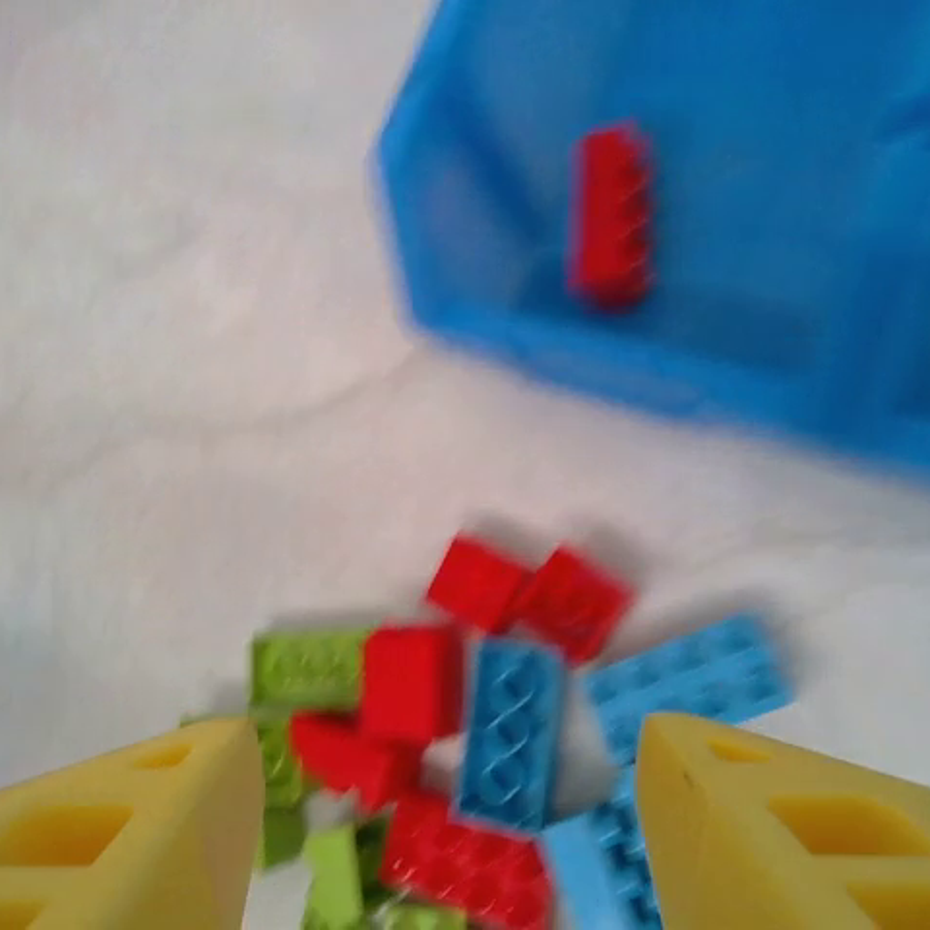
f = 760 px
> If a sheet were pulled sideways across the picture so it covered the lime green studded brick at (299, 669) before the red block at (485, 872), which side would it come from, left or right? Return JSON.
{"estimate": "left"}
> If the red block at (485, 872) and the lime green studded brick at (299, 669) got mixed up and traded places, where would the lime green studded brick at (299, 669) sit relative to the red block at (485, 872) afterward, right or left? Return JSON.
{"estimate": "right"}
